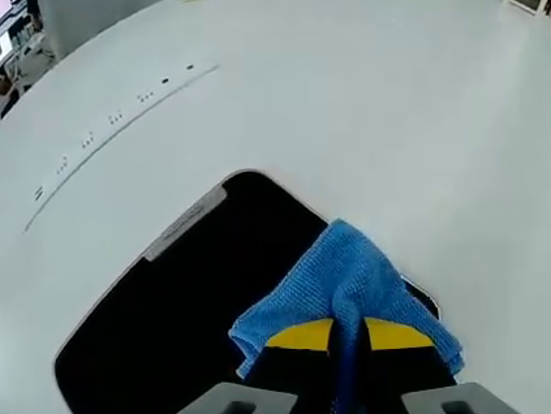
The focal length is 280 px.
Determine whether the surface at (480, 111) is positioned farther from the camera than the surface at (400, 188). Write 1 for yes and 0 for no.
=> 1
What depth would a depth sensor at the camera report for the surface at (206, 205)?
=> Roughly 18.2 centimetres
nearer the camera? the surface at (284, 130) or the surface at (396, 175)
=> The surface at (396, 175)
